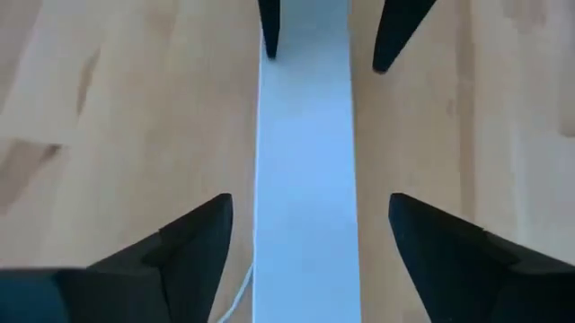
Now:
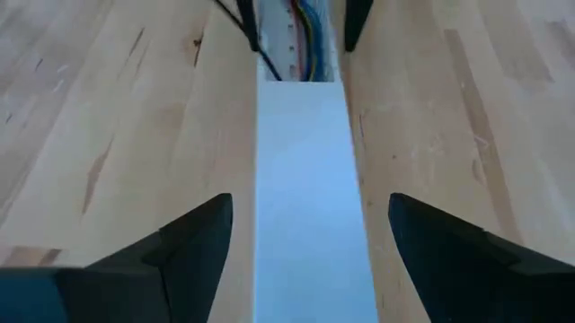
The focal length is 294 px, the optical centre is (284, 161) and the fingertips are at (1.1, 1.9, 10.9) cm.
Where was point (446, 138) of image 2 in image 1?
[431, 76]
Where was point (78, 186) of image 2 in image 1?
[69, 89]
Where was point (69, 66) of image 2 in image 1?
out of view
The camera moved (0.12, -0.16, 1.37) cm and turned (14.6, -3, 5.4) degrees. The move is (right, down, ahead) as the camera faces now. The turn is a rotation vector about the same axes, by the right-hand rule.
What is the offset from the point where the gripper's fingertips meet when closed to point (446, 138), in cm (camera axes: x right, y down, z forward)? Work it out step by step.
In image 1: (431, 76)
Lens distortion: small
With the camera's turn undone = (431, 76) rotated by (-14.6, 3, -5.4) degrees = (438, 138)
Disparity in x = 438 − 446 = -8 px, too small to triangulate
Depth ≈ 21.5 cm
Right of the camera ≈ 12.0 cm
Down from the camera ≈ -1.7 cm
From the fingertips = (right, down, depth) − fingertips = (12.0, -1.7, 21.5) − (1.1, 1.9, 10.9) = (10.9, -3.6, 10.6) cm
Is that point where the fingertips would close? no
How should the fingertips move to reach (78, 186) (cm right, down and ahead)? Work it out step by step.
In image 1: (69, 89)
Lens distortion: small
With the camera's turn undone = (69, 89) rotated by (-14.6, 3, -5.4) degrees = (94, 185)
Disparity in x = 94 − 78 = 16 px
Pixels from centre = 94 − 284 = -190 px
Depth = (focal length × move right − pixels from centre × move ahead) ÷ disparity = (294 × 0.12 − (-190) × 1.37) ÷ 16 = (35.28 − (-260.3)) ÷ 16 = 295.58 ÷ 16 = 18.5 cm
Right of the camera = (x − centre x) × depth ÷ focal length = (78 − 284) × 18.5 ÷ 294 = -13.0 cm
Down from the camera = (y − centre y) × depth ÷ focal length = (186 − 161) × 18.5 ÷ 294 = 1.6 cm
From the fingertips = (right, down, depth) − fingertips = (-13.0, 1.6, 18.5) − (1.1, 1.9, 10.9) = (-14.1, -0.3, 7.6) cm
Is that point where the fingertips would close? no
